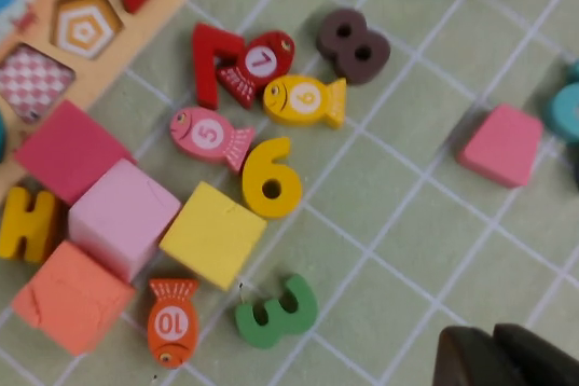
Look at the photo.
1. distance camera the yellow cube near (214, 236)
28.6 cm
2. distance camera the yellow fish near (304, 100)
31.9 cm
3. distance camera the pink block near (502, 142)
32.0 cm
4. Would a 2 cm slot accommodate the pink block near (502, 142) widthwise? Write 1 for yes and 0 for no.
0
